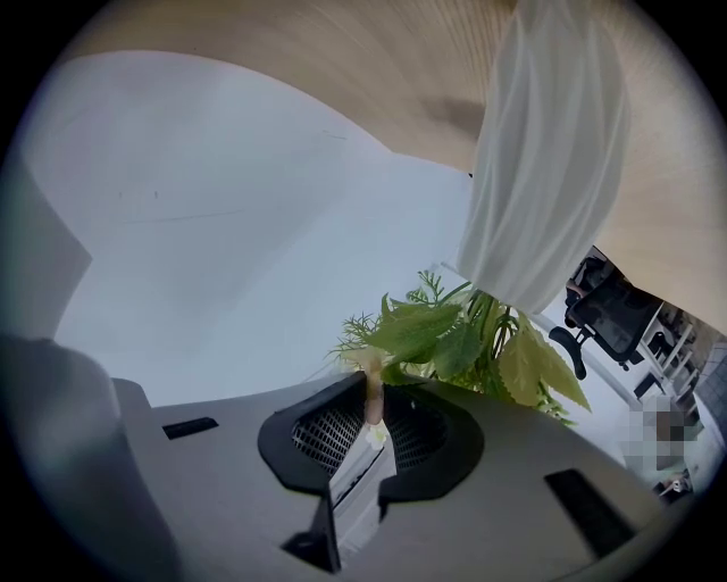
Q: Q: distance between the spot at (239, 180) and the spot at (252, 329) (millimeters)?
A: 462 mm.
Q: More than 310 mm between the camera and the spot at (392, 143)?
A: Yep.
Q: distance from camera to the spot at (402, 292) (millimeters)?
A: 1850 mm.
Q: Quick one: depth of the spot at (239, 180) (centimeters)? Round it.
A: 27 cm.
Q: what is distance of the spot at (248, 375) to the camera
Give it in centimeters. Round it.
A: 61 cm.
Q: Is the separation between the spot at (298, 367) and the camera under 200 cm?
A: Yep.
